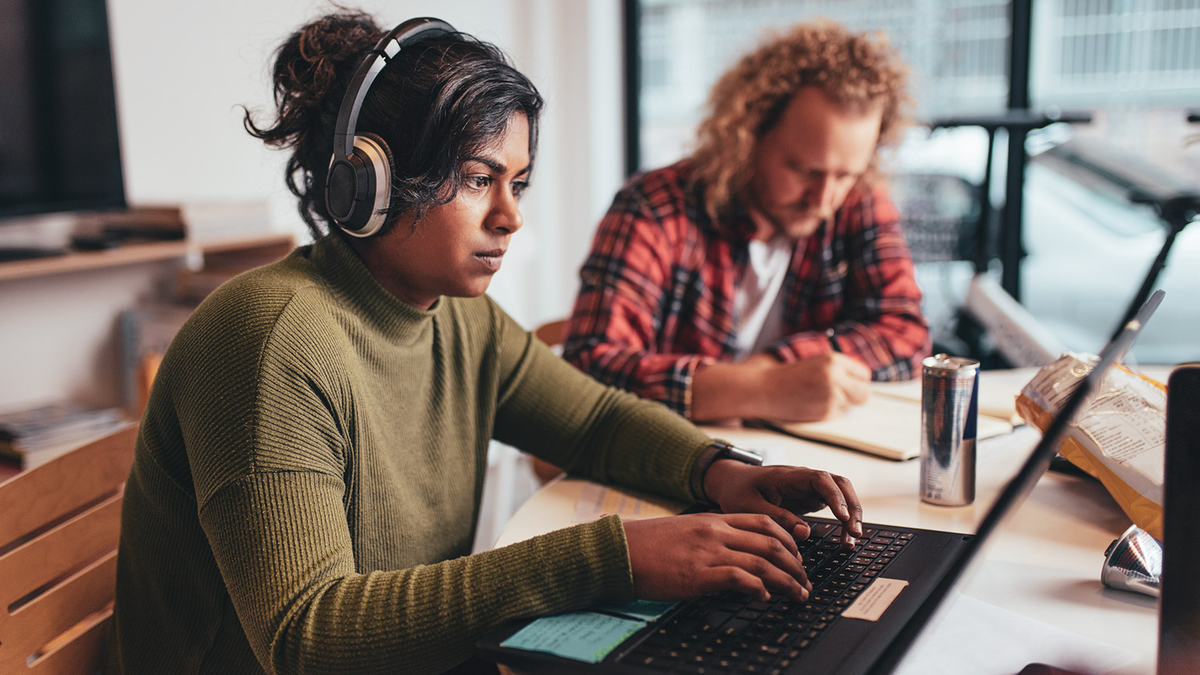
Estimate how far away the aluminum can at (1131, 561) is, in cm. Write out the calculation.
Edges: (1132, 524), (1132, 591)
Physical span: about 5.9 cm
Span in the image = 591 - 524 = 67 px
Focal length: about 930 px
Depth = focal length * physical span / span in the image = 930 * 5.9 / 67 = 81.9 cm
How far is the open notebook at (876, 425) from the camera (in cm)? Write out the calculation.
Edges: (771, 425), (1011, 430)
Physical span: about 32.1 cm
Span in the image = sqrt((1011 - 771)^2 + (430 - 425)^2) = 240 px
Depth = focal length * physical span / span in the image = 930 * 32.1 / 240 = 124.4 cm
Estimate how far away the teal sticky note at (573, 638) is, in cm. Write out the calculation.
Edges: (501, 645), (646, 623)
Physical span: about 10.9 cm
Span in the image = sqrt((646 - 501)^2 + (645 - 623)^2) = 147 px
Depth = focal length * physical span / span in the image = 930 * 10.9 / 147 = 69.0 cm
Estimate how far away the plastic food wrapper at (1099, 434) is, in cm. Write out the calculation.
Edges: (1015, 401), (1161, 538)
Physical span: about 20.4 cm
Span in the image = sqrt((1161 - 1015)^2 + (538 - 401)^2) = 200 px
Depth = focal length * physical span / span in the image = 930 * 20.4 / 200 = 94.9 cm
